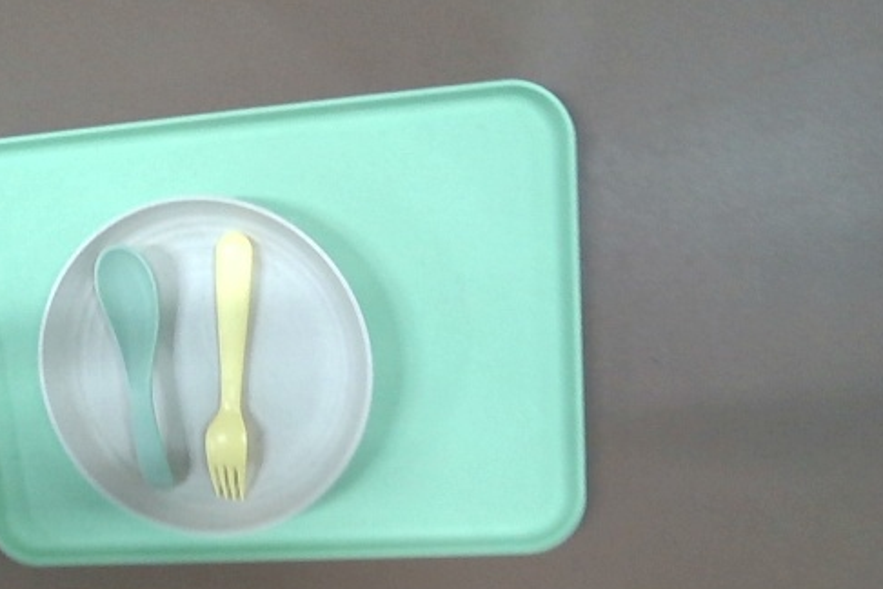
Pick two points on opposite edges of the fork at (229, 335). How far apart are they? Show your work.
True size ≈ 15.9 cm
Edge pixels: (225, 499), (232, 231)
Apparent size = sqrt((232 - 225)^2 + (499 - 231)^2) = 268 px
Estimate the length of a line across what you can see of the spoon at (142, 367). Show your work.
True size ≈ 14.6 cm
Edge pixels: (118, 248), (166, 487)
Apparent size = sqrt((166 - 118)^2 + (487 - 248)^2) = 244 px
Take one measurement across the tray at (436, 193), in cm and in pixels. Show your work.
True size ≈ 27.0 cm
Edge pixels: (248, 111), (282, 559)
Apparent size = sqrt((282 - 248)^2 + (559 - 111)^2) = 449 px
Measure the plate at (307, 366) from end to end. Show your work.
True size ≈ 19.4 cm
Edge pixels: (40, 365), (371, 365)
Apparent size = 371 - 40 = 331 px
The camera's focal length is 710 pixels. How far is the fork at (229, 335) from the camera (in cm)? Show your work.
Depth = focal length * true size / apparent size = 710 * 15.9 / 268 = 42.1 cm
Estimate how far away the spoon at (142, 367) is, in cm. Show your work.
Depth = focal length * true size / apparent size = 710 * 14.6 / 244 = 42.5 cm
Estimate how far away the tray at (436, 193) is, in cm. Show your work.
Depth = focal length * true size / apparent size = 710 * 27.0 / 449 = 42.7 cm
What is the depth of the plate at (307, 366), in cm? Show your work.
Depth = focal length * true size / apparent size = 710 * 19.4 / 331 = 41.6 cm
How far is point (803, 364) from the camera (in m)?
0.39
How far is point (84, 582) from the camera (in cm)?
46.6
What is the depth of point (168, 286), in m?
0.42
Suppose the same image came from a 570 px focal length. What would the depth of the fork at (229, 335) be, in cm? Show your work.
Depth = focal length * true size / apparent size = 570 * 15.9 / 268 = 33.8 cm
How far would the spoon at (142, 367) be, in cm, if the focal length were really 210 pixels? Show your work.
Depth = focal length * true size / apparent size = 210 * 14.6 / 244 = 12.6 cm
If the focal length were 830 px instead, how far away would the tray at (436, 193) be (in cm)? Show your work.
Depth = focal length * true size / apparent size = 830 * 27.0 / 449 = 49.9 cm
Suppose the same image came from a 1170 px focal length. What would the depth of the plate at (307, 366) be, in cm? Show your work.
Depth = focal length * true size / apparent size = 1170 * 19.4 / 331 = 68.6 cm
